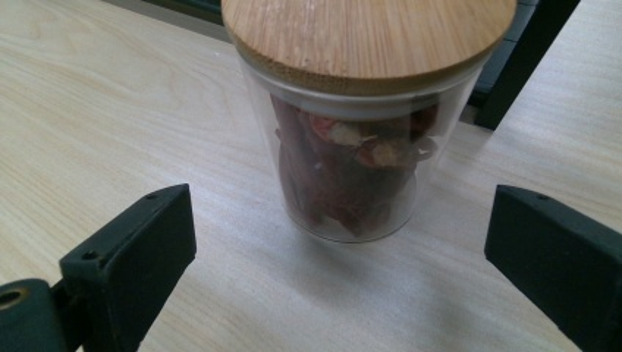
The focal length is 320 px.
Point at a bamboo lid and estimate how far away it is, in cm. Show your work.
Pixel: (342, 47)
Opposite edges: (236, 47), (493, 47)
Size in pixels = 493 - 236 = 257 px
Physical size: about 5.1 cm
Distance = focal length * physical size / size in pixels = 320 * 5.1 / 257 = 6.4 cm
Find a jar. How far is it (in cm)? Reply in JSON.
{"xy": [361, 68], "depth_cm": 5.9}
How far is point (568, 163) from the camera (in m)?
0.142
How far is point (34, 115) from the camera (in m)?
0.183
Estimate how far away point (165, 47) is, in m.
0.211
